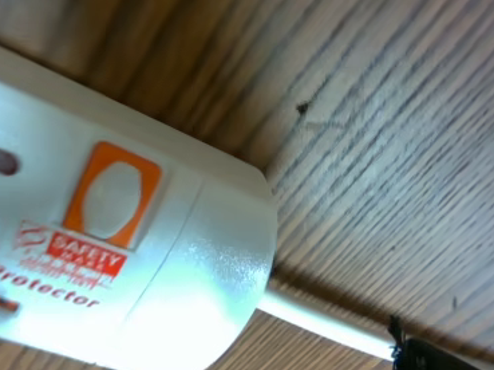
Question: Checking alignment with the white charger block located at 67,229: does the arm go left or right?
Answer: left

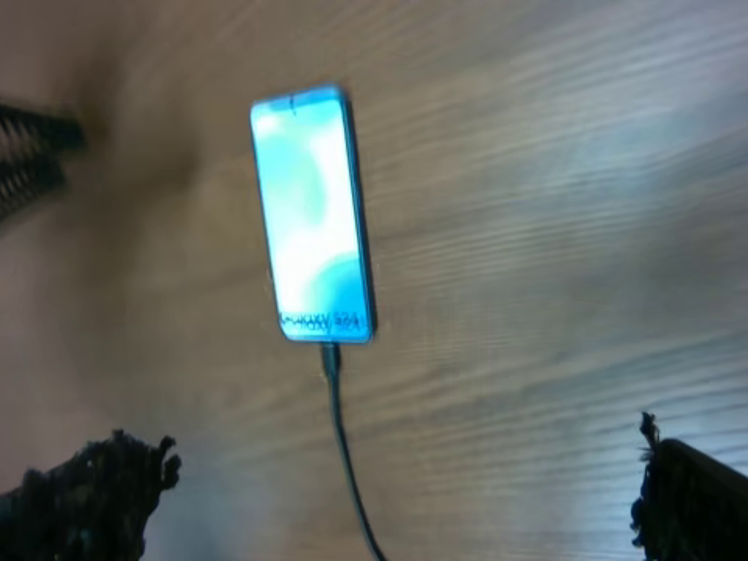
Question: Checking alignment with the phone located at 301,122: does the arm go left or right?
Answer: left

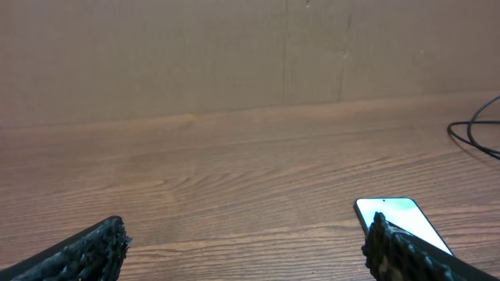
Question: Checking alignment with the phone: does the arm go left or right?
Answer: right

